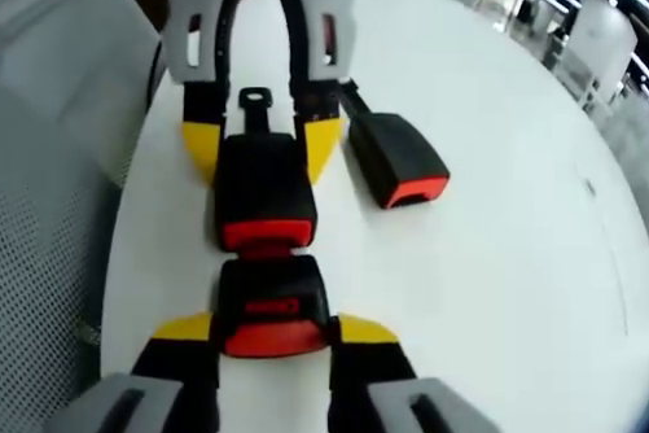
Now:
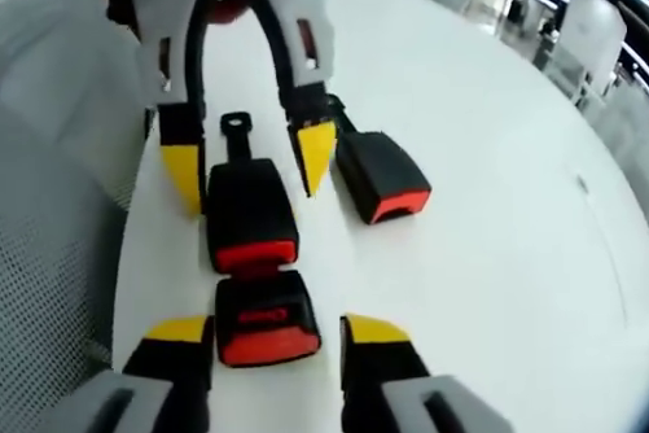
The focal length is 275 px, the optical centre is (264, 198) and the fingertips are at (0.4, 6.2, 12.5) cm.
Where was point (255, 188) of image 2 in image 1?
[272, 163]
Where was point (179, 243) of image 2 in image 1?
[183, 219]
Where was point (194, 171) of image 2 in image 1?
[215, 150]
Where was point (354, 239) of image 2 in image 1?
[368, 223]
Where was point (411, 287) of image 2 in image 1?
[424, 278]
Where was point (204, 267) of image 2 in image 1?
[209, 245]
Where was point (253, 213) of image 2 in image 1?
[267, 189]
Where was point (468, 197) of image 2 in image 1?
[482, 189]
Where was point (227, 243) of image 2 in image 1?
[236, 219]
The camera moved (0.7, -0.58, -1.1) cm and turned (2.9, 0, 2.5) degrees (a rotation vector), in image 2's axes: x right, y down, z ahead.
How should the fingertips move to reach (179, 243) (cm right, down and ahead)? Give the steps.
In image 1: (183, 219)
Lens distortion: small
Without the rotation = (183, 219) rotated by (-2.9, 0, -2.5) degrees = (184, 237)
Disparity in y = 237 - 243 = -6 px, too small to triangulate
Depth ≈ 17.7 cm
Right of the camera ≈ -5.7 cm
Down from the camera ≈ 3.0 cm
Offset = (right, down, depth) - fingertips = (-5.7, 3.0, 17.7) - (0.4, 6.2, 12.5) = (-6.1, -3.2, 5.2) cm
Between the fingers? no
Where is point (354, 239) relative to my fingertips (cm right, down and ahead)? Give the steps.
In image 1: (368, 223)
Lens distortion: too large to triangulate
Depth ≈ 17.8 cm
Right of the camera ≈ 6.1 cm
Down from the camera ≈ 2.8 cm
Offset = (right, down, depth) - fingertips = (6.1, 2.8, 17.8) - (0.4, 6.2, 12.5) = (5.7, -3.4, 5.3) cm
Between the fingers? no
